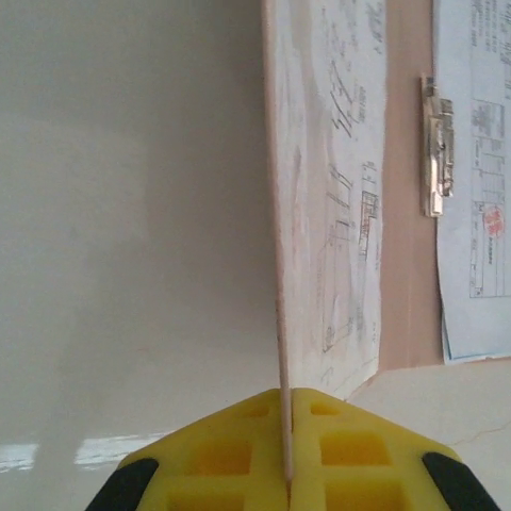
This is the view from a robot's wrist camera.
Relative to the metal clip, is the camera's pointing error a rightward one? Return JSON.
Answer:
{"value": "no"}
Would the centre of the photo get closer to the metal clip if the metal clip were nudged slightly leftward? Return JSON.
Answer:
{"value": "yes"}
